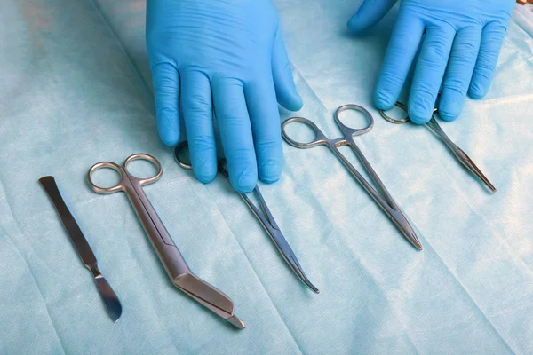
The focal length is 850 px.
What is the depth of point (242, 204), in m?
0.77
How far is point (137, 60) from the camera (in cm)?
89.9
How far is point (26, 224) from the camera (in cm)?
72.1
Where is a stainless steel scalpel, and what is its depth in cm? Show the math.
Position in the image: (82, 248)
Edge pixels: (44, 177), (119, 317)
Span in the image = √((119 − 44)² + (317 − 177)²) = 159 px
Real span ≈ 13.3 cm
Distance from the camera = focal length × real span ÷ span in the image = 850 × 13.3 ÷ 159 = 71.1 cm
